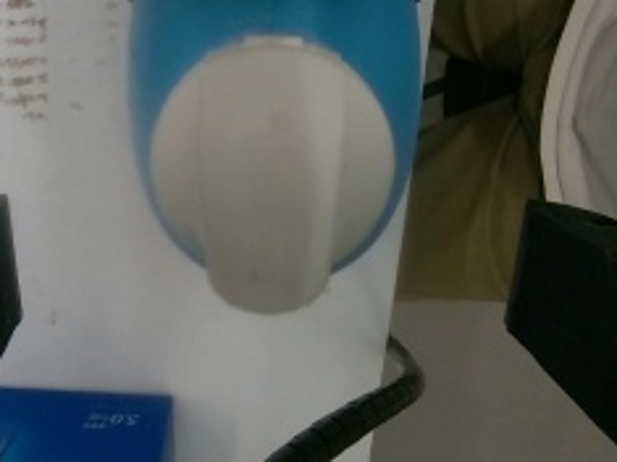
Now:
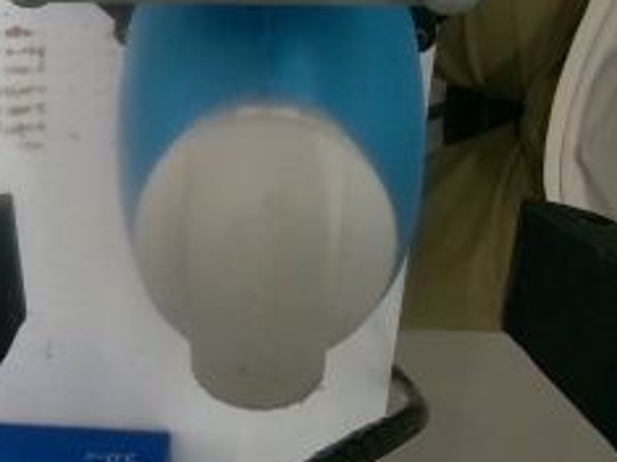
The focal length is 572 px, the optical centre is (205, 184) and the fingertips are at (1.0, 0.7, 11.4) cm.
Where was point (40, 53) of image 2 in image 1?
[42, 24]
